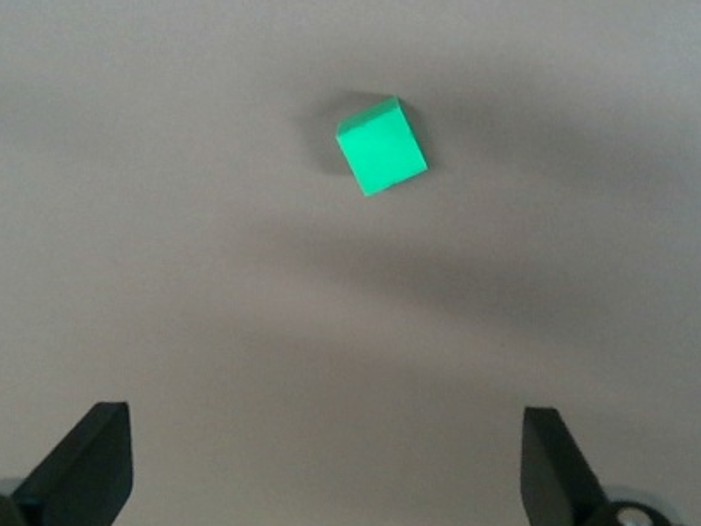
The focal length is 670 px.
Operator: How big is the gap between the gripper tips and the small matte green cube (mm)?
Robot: I'd put it at 178mm.
